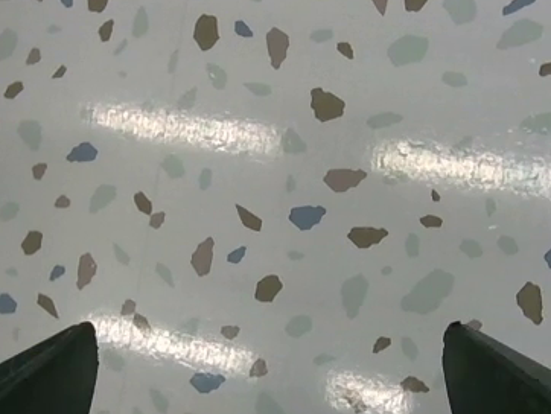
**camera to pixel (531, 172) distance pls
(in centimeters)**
about 28 centimeters

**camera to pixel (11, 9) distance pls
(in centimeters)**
about 36 centimeters

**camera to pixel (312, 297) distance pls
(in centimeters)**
about 30 centimeters

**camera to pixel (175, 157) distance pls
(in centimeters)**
about 33 centimeters

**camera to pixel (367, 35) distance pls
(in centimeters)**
about 30 centimeters

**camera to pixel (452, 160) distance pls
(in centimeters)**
about 29 centimeters

